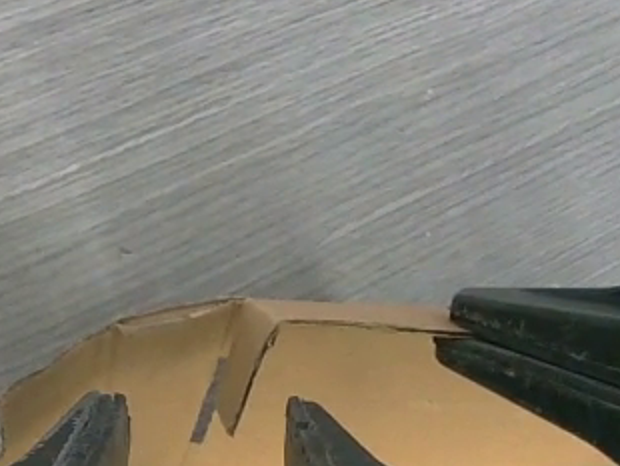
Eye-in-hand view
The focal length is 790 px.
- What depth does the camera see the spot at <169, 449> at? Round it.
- 21 centimeters.
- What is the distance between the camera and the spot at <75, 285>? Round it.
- 23 centimeters.
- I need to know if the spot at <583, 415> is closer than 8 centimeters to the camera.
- No.
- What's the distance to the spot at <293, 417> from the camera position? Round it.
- 13 centimeters.
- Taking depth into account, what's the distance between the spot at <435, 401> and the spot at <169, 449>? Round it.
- 7 centimeters.
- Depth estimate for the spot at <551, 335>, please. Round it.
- 14 centimeters.
